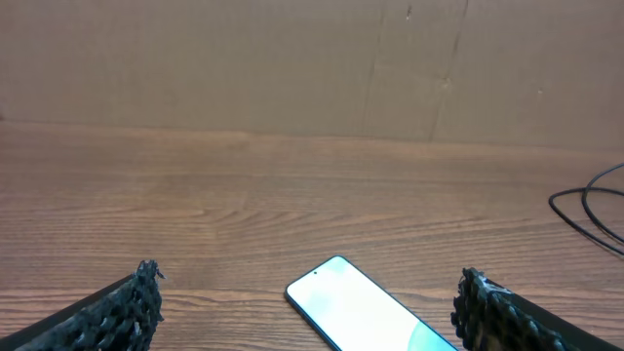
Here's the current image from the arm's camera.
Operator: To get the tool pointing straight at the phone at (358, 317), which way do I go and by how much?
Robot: 40 millimeters to the right and 158 millimeters down should do it.
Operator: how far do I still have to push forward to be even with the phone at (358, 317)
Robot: 121 millimeters or so.
